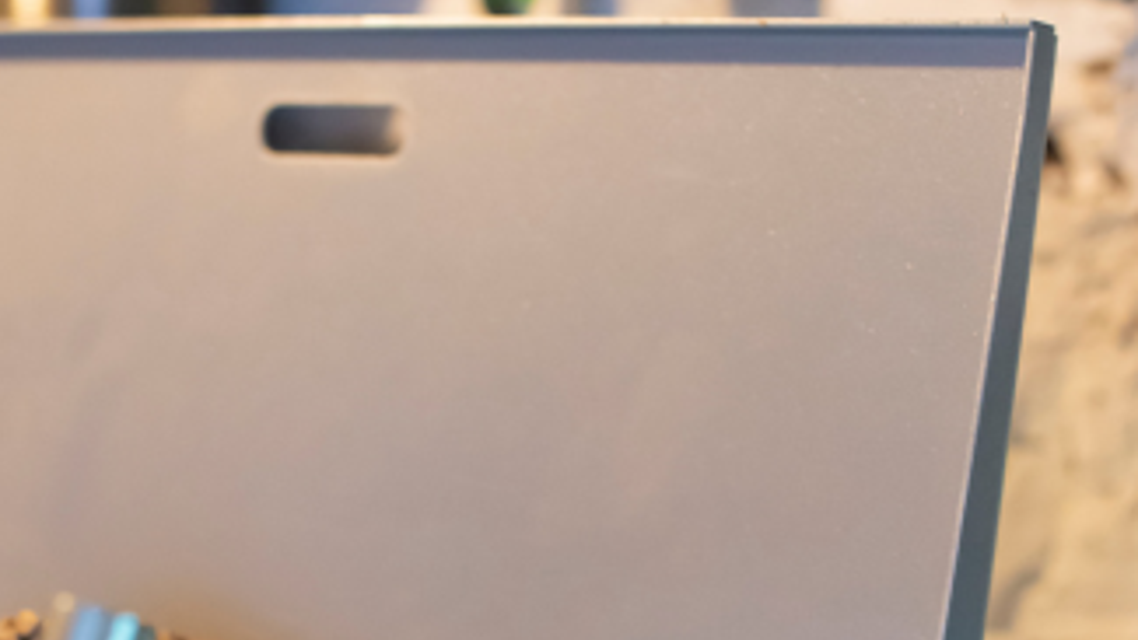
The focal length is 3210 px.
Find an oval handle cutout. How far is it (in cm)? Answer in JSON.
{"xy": [334, 131], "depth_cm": 148.7}
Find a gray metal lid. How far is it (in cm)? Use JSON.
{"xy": [449, 421], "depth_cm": 141.0}
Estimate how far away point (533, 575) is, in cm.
137.5
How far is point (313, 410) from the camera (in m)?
1.46
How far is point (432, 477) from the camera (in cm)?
141.6
